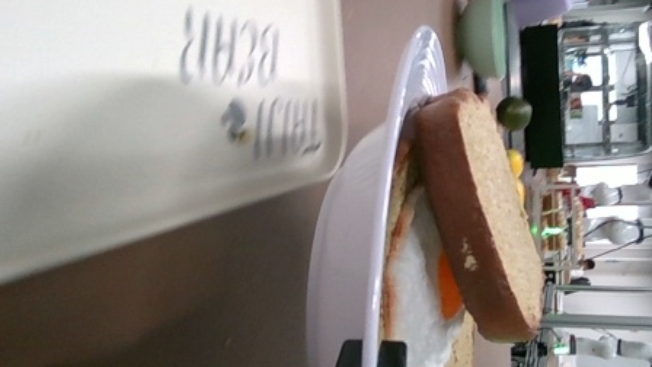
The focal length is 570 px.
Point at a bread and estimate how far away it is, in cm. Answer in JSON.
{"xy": [469, 184], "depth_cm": 21.0}
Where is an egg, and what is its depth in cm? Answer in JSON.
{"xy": [427, 318], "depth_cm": 21.1}
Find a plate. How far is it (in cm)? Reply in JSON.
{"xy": [347, 264], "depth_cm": 16.9}
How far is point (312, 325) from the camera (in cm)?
17.6
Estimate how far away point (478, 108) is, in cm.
23.8
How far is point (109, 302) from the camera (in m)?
0.191
